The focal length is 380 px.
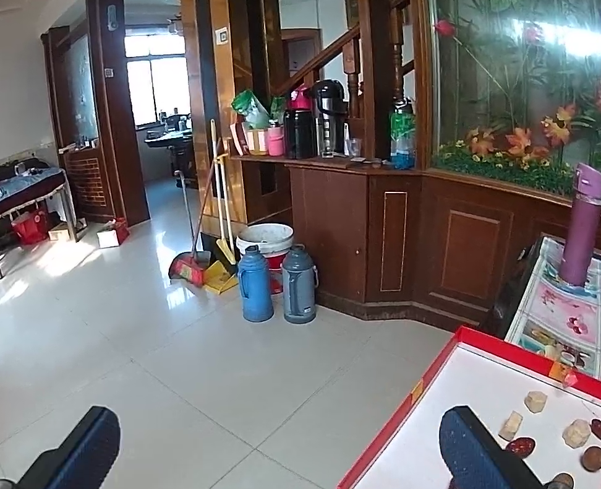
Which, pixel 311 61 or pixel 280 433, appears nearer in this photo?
pixel 280 433

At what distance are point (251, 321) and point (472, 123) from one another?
4.507 feet

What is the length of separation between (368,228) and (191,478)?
1.196 metres

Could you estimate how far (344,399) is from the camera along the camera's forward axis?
1314 mm

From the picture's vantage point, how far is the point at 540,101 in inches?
47.04

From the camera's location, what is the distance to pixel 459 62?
1355 mm

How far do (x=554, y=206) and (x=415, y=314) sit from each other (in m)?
0.848

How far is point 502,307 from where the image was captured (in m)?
0.530

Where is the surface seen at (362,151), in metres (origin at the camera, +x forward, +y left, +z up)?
(1.721, -0.286, 0.436)

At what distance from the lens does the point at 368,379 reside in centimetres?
141.3

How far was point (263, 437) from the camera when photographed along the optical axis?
114.8cm

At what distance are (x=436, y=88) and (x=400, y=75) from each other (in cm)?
25.1

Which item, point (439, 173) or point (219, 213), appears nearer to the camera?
point (439, 173)

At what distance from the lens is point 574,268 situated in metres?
0.576

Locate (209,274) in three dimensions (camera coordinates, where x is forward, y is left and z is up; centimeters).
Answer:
(220.1, 53.5, -17.1)

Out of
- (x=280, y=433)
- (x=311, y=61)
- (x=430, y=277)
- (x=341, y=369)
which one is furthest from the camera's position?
(x=311, y=61)

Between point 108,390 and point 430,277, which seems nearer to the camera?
point 108,390

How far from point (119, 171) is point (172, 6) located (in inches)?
113.78

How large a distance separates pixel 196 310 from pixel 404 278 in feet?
3.545

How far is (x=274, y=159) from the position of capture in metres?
1.798

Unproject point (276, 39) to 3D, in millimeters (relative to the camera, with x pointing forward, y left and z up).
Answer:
(2034, 121, 1232)

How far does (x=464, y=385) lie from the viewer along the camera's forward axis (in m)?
0.353

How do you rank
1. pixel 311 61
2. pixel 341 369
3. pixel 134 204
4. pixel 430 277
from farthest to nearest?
pixel 134 204
pixel 311 61
pixel 430 277
pixel 341 369
